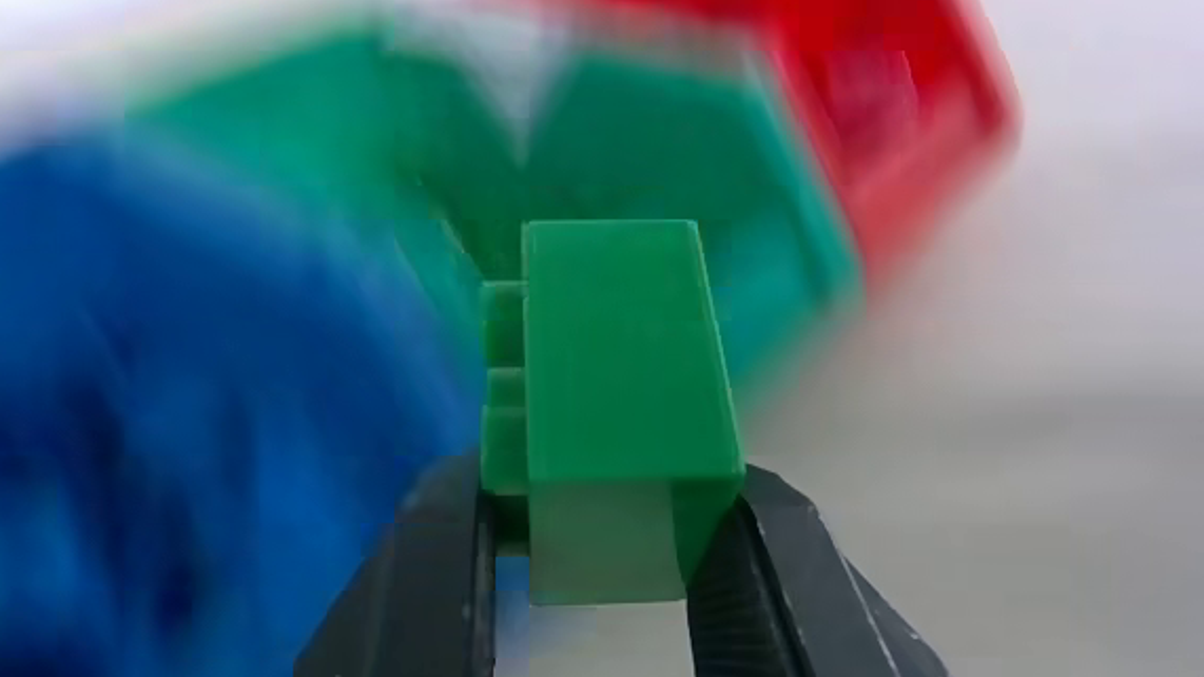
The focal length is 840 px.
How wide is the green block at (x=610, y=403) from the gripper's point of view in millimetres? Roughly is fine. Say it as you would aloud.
twenty-five millimetres
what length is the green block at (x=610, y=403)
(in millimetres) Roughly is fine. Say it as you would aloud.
forty-three millimetres
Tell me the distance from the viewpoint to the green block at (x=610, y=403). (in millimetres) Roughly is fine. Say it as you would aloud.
seventy-nine millimetres
